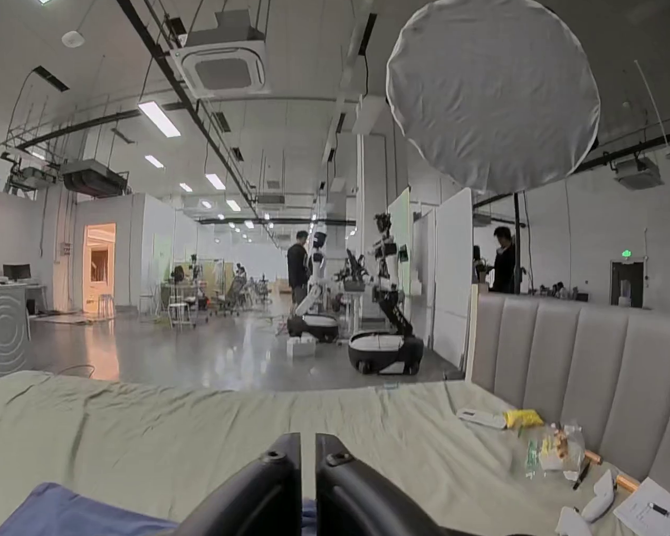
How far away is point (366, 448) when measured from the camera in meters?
0.61

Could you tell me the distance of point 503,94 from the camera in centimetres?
89.2

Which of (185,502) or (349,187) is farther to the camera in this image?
(349,187)

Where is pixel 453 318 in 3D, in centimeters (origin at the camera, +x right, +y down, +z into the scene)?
(124.3, 49.4, 293.9)

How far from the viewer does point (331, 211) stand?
7656 millimetres

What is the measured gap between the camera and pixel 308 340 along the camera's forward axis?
3.46m

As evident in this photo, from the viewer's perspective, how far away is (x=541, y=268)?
7.02 metres

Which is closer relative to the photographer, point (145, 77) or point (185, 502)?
point (185, 502)

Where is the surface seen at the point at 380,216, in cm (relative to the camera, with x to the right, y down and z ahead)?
(45.0, -52.1, 295.5)

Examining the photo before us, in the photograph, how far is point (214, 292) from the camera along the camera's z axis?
21.603 ft

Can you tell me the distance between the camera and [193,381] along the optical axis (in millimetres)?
2396

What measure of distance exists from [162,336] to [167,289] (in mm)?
2300

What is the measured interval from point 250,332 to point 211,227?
3734mm

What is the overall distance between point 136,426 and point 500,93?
1.58m

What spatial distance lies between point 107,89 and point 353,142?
5.45 metres

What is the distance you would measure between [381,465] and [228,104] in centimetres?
751.8

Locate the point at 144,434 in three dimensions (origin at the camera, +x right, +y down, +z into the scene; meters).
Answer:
(-0.468, 0.401, 0.556)

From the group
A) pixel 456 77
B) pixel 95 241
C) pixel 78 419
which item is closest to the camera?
pixel 78 419

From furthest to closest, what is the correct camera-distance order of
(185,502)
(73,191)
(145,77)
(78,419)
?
(73,191), (145,77), (78,419), (185,502)

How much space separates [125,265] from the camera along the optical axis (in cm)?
600.5

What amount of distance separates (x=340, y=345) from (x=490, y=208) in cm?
770.5

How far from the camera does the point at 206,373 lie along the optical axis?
266.0 centimetres
